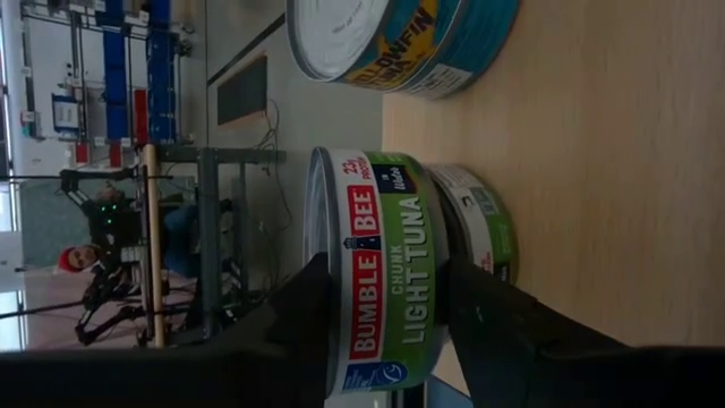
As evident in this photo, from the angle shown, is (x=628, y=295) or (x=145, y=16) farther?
(x=145, y=16)

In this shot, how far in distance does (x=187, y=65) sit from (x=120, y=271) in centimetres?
252.8

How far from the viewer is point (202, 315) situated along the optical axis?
2.399 metres

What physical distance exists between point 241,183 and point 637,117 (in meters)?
3.083

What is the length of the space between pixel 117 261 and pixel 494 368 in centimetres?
281.9

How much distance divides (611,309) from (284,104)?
2450 millimetres

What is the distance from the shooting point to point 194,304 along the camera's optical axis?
2.474 meters

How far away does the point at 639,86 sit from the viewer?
0.367ft

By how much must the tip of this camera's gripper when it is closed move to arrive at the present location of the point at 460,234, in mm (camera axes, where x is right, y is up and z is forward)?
(24, 10, 22)

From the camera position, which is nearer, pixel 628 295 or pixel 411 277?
pixel 411 277

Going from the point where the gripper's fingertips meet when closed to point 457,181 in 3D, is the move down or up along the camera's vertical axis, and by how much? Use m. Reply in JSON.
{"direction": "up", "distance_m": 0.029}

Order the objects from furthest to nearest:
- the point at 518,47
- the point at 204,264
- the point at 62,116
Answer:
the point at 62,116 → the point at 204,264 → the point at 518,47

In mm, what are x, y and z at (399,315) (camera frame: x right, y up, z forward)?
(9, -28, 95)

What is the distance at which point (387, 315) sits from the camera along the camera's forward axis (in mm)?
94

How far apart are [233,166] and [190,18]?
211.5cm

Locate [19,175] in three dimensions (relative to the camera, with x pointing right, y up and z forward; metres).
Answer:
(-3.138, 0.297, 3.307)

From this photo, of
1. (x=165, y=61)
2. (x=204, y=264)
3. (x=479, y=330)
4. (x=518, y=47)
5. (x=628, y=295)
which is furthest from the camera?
(x=165, y=61)

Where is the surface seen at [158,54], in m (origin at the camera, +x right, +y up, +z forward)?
(-2.154, 1.593, 3.793)

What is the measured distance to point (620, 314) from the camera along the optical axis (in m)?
0.119

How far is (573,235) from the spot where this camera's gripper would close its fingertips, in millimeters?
69

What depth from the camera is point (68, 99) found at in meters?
3.492

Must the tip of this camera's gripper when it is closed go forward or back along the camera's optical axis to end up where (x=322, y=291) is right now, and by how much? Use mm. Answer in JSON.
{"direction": "back", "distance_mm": 32}

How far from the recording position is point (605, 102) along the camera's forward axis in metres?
0.120

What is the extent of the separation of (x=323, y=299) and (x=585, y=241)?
100 mm

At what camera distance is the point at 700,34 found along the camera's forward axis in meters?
0.100

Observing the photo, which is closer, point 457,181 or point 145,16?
point 457,181

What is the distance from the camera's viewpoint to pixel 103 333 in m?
2.425
